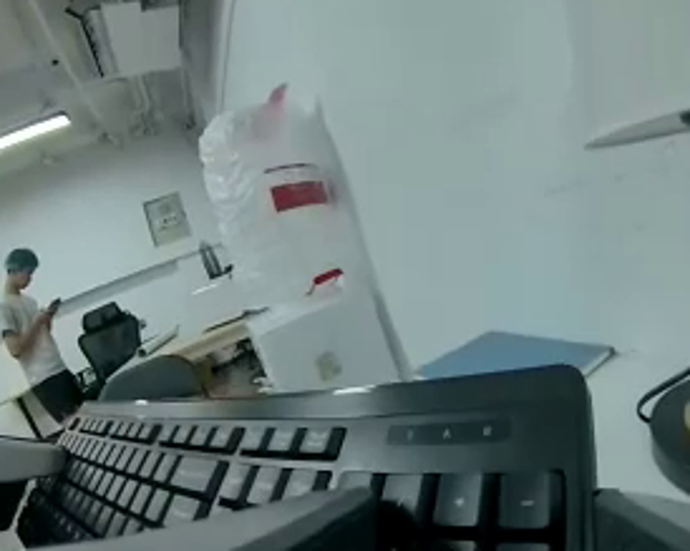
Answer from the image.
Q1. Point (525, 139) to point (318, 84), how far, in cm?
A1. 66.4 centimetres

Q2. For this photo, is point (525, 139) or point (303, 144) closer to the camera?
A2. point (525, 139)

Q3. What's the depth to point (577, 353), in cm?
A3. 35.1 centimetres

